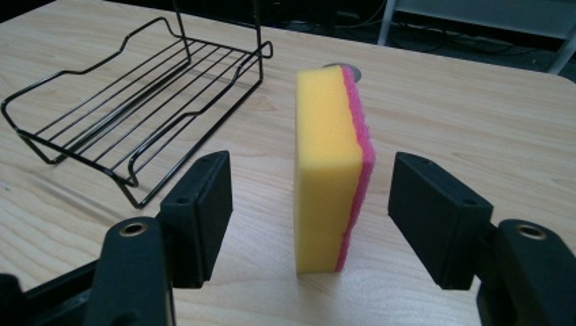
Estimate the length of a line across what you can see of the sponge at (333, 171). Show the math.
True size ≈ 12.3 cm
Edge pixels: (331, 270), (337, 66)
Size in pixels = √((337 - 331)² + (270 - 66)²) = 204 px
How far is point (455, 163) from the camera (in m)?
0.25
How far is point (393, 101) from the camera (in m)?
0.31
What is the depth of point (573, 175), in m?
0.24
